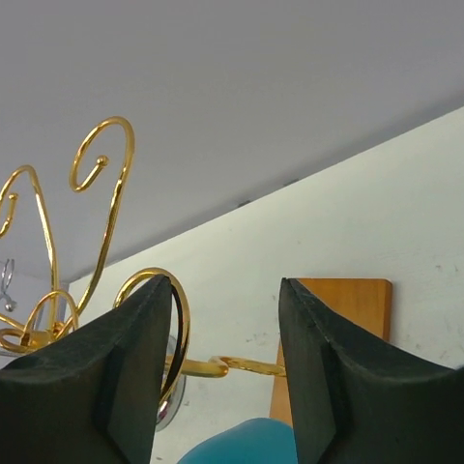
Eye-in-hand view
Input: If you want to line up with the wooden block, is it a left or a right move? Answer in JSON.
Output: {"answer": "right"}
